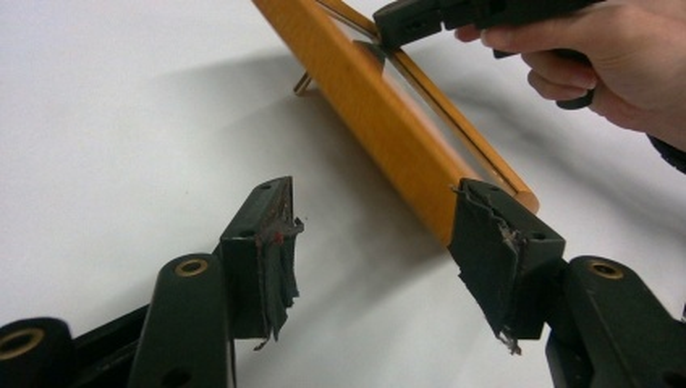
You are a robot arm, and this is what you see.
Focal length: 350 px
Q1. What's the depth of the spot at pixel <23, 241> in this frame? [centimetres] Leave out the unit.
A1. 14.5

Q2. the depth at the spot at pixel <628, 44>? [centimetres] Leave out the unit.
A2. 17.6

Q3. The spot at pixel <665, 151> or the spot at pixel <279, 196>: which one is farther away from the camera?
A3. spot at pixel <665, 151>

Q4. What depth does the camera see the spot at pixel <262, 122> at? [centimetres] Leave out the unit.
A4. 21.7

